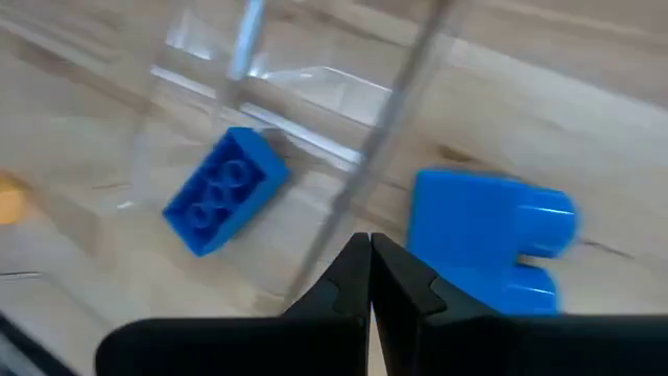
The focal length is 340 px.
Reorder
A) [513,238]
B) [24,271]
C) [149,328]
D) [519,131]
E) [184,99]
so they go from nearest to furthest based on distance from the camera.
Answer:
[149,328]
[513,238]
[519,131]
[184,99]
[24,271]

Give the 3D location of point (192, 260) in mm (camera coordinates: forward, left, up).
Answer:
(217, 95, -46)

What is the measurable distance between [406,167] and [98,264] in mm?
234

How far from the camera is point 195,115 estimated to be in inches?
7.90

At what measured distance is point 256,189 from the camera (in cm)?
16.8

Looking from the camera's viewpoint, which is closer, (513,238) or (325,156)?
(513,238)

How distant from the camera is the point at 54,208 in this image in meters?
0.253

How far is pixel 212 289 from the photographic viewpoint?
216 mm

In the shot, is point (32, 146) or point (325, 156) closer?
point (325, 156)

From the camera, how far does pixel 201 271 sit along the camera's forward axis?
216 millimetres

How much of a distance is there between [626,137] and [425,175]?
0.272ft

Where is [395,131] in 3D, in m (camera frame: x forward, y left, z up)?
(0.165, -0.027, 0.028)

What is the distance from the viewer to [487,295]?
0.132 metres

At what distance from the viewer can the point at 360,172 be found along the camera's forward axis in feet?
0.570

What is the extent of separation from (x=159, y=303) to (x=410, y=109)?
20.9 centimetres

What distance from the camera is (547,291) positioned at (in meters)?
0.134

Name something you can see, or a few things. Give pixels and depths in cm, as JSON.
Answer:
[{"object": "larger blue block", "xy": [485, 256], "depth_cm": 13.0}]
